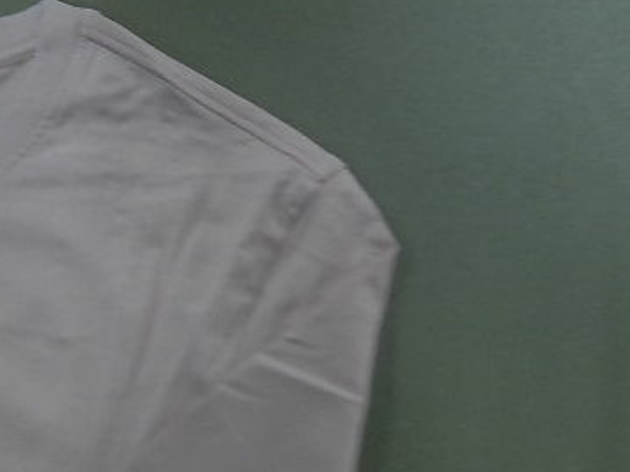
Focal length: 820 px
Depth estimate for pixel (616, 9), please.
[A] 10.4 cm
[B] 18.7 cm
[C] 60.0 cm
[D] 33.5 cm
[D] 33.5 cm
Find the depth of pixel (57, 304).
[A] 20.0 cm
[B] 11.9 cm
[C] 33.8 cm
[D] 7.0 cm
[C] 33.8 cm
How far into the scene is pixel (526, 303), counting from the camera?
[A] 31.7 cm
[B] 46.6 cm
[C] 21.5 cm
[A] 31.7 cm
